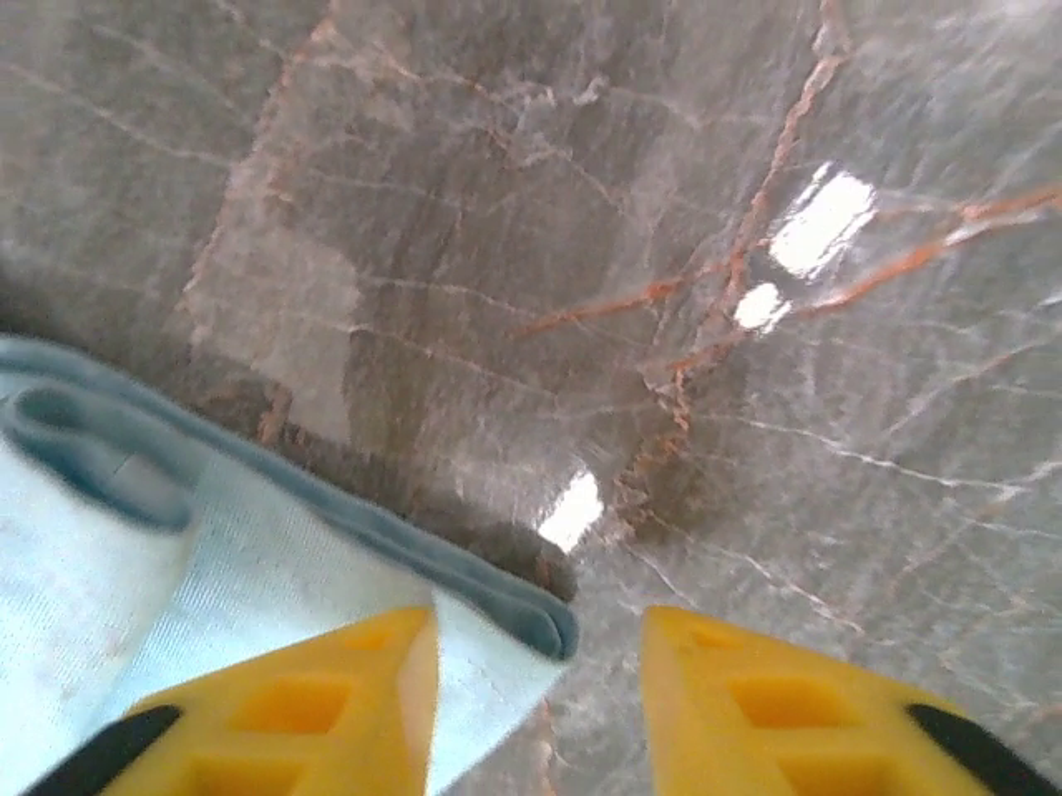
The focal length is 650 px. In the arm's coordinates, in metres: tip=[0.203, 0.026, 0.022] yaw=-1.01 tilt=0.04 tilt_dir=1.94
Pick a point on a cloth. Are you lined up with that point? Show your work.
Cloth: pixel (171, 554)
Going straight down, the gripper lands at: (541, 606)
Gap right in the picture ≈ -0.050 m
Gap up in the picture ≈ 0.014 m
Picture right, in the arm's axes = (cos(yaw), sin(yaw)) = (cos(-1.01), sin(-1.01)) = (0.532, -0.847)
Picture up, in the arm's axes = (-sin(yaw), cos(yaw)) = (0.847, 0.532)
Move = gap right * picture right + gap up * picture up = -0.050 * (0.532, -0.847) + 0.014 * (0.847, 0.532) = (-0.015, 0.050) m
New position = tip + move = (0.203, 0.026) + (-0.015, 0.050) = (0.188, 0.076) m
Distance to move = sqrt((-0.015)^2 + 0.050^2) = 0.052 m
Lined up (within 0.02 m)? 0.052 >= 0.02, so no
